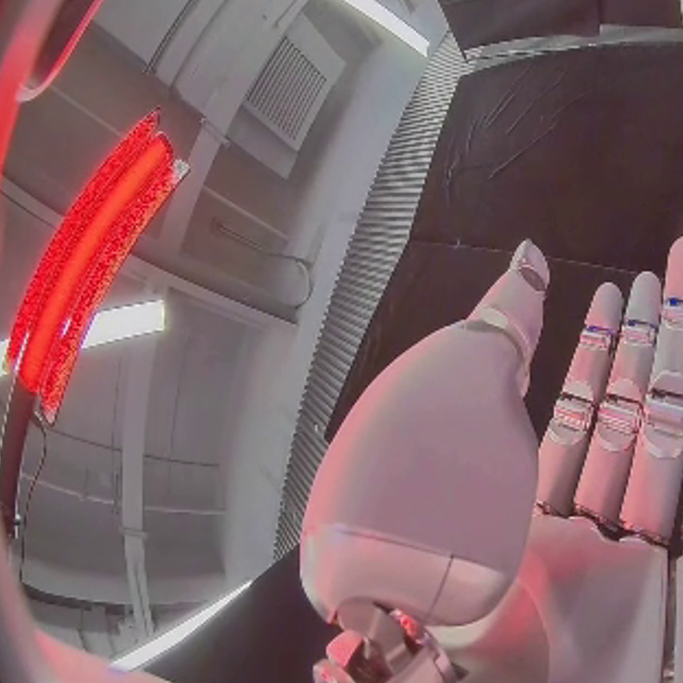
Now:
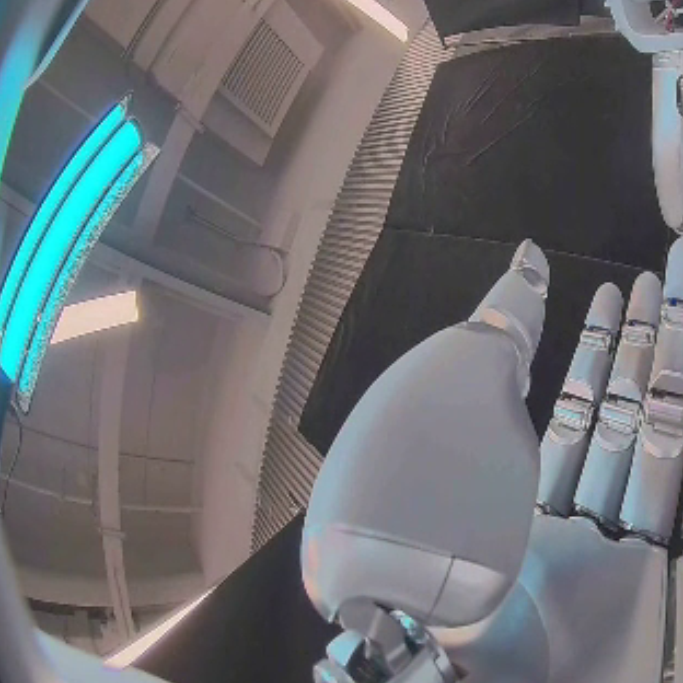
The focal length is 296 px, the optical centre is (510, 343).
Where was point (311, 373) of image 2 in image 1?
[338, 382]
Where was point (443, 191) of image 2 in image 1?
[467, 204]
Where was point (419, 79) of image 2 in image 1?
[441, 93]
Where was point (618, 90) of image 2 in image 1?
[639, 100]
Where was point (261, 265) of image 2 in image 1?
[287, 276]
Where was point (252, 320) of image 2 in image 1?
[278, 329]
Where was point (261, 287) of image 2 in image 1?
[287, 298]
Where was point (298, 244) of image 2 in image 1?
[324, 255]
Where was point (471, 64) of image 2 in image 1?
[493, 77]
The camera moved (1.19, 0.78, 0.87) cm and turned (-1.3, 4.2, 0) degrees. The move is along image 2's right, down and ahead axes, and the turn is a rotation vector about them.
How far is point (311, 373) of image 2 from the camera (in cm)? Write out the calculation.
In image 1: (338, 382)
Lens distortion: too large to triangulate
Depth by eye ~ 110.6 cm
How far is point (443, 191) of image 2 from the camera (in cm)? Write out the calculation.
In image 1: (467, 204)
Lens distortion: too large to triangulate
Depth by eye ~ 96.8 cm
